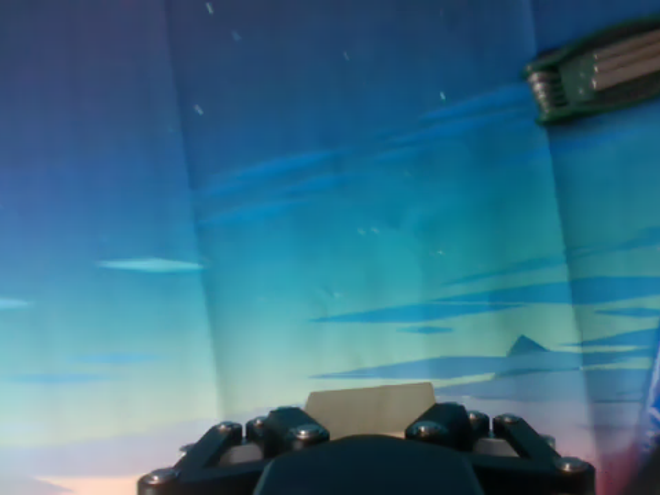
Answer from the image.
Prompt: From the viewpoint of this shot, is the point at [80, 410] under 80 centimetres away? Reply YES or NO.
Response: YES.

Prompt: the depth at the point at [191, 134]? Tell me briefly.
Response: About 37 centimetres from the camera.

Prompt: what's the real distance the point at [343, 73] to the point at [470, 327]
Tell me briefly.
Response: Close to 17 centimetres.

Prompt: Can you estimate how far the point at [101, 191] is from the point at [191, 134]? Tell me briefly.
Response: I get 6 centimetres.

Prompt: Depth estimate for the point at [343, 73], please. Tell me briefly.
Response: Depth: 37 centimetres.

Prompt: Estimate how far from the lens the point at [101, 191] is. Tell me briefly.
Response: Its depth is about 38 centimetres.

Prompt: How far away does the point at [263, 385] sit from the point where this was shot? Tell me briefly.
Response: 38 centimetres or so.

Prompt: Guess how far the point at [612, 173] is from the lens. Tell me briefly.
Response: Estimated at 36 centimetres.

